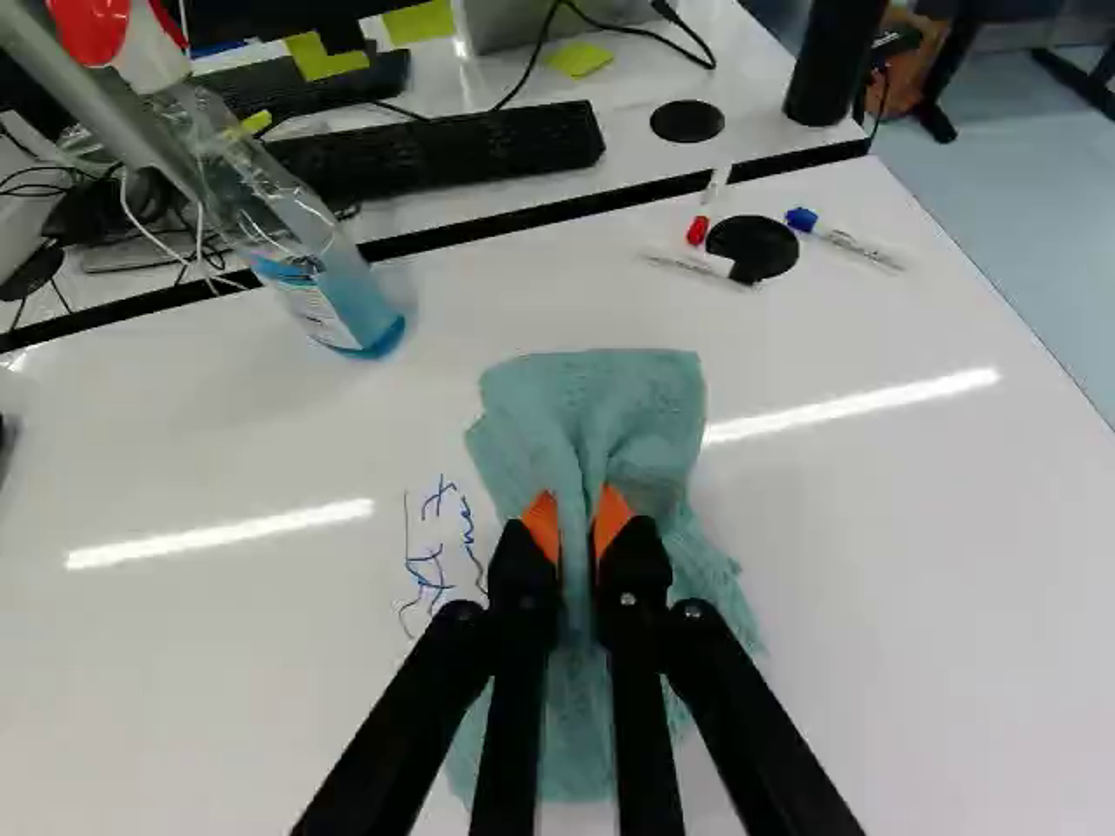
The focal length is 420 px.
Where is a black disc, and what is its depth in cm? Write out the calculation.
Location: (687, 121)
Endpoints: (650, 121), (723, 121)
Size in pixels = 723 - 650 = 73 px
Physical size ≈ 8.8 cm
Depth = focal length × physical size / size in pixels = 420 × 8.8 / 73 = 50.6 cm
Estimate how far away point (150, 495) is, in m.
0.343
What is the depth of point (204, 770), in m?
0.254
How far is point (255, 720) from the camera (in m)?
0.266
